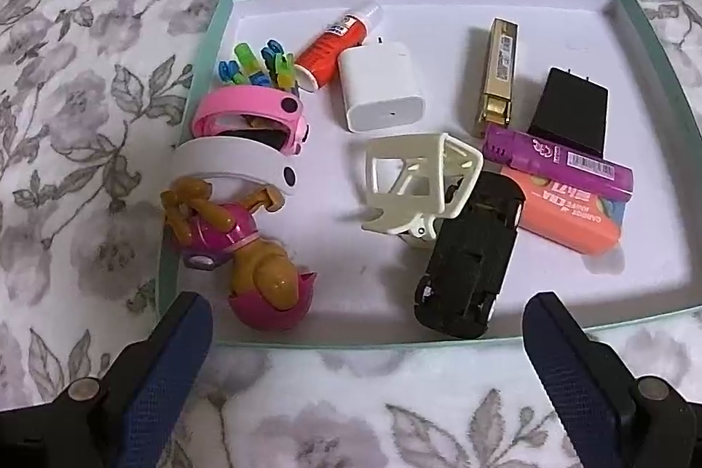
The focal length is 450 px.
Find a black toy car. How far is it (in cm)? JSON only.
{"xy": [457, 293], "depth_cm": 17.9}
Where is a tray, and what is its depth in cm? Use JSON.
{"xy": [676, 260], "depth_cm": 20.1}
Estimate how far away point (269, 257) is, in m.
0.180
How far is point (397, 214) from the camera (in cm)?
20.1
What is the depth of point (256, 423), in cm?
18.2
